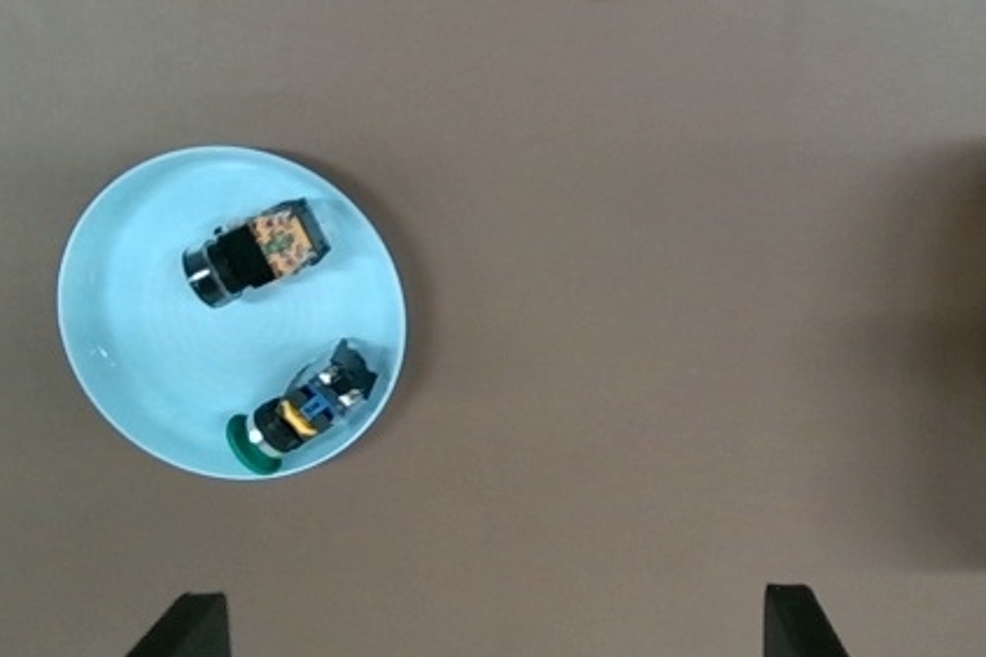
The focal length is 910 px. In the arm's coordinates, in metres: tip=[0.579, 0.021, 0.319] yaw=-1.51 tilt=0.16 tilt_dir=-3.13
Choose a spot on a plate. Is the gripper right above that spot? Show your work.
Plate: at (171, 364)
Going straight down, the gripper lands at: (545, 224)
Error right in the picture ≈ -0.210 m
Error up in the picture ≈ -0.074 m
Picture right, in the arm's axes = (cos(yaw), sin(yaw)) = (cos(-1.51), sin(-1.51)) = (0.061, -0.998)
Picture up, in the arm's axes = (-sin(yaw), cos(yaw)) = (0.998, 0.061)
Move = error right * picture right + error up * picture up = -0.210 * (0.061, -0.998) + (-0.074) * (0.998, 0.061) = (-0.087, 0.205) m
New position = tip + move = (0.579, 0.021) + (-0.087, 0.205) = (0.492, 0.226) m
Length of the move = sqrt((-0.087)^2 + 0.205^2) = 0.223 m
Lined up (within 0.02 m)? 0.223 >= 0.02, so no
